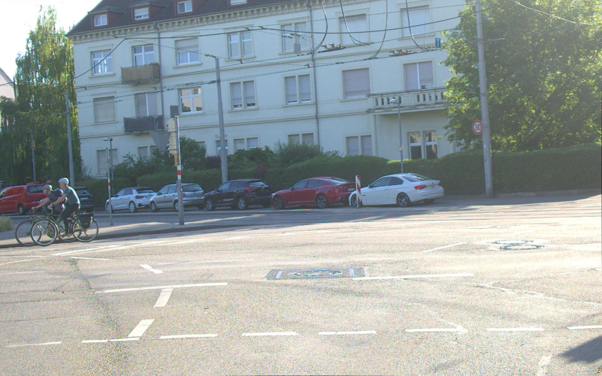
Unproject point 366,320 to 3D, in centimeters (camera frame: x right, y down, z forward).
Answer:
(64, 128, 1020)

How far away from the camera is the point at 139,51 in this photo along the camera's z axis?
79461 mm

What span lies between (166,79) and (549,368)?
71371 millimetres

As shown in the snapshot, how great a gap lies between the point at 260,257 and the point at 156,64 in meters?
61.9

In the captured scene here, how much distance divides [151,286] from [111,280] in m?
1.34

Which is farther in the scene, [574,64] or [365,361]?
[574,64]

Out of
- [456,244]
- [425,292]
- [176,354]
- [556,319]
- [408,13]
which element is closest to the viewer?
[176,354]

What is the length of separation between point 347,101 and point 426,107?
653 centimetres

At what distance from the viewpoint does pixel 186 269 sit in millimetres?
15449

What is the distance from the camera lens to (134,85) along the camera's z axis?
79.8m

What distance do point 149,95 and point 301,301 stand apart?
69.0 metres

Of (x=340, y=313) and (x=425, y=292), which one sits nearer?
(x=340, y=313)

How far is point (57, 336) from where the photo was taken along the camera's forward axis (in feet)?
32.5

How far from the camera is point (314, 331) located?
9.56 m

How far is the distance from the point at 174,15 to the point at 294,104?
12222mm

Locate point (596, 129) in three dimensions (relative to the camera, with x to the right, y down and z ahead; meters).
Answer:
(13.60, -2.49, 49.14)

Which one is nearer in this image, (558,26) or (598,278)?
(598,278)

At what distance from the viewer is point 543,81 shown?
1840 inches

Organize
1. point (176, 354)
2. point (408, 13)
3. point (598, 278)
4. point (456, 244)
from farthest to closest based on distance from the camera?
point (408, 13)
point (456, 244)
point (598, 278)
point (176, 354)

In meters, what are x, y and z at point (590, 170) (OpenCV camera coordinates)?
(11.74, -0.53, 43.29)

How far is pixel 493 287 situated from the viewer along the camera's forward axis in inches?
485

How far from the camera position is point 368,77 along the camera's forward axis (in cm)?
7037

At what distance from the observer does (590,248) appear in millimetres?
16629
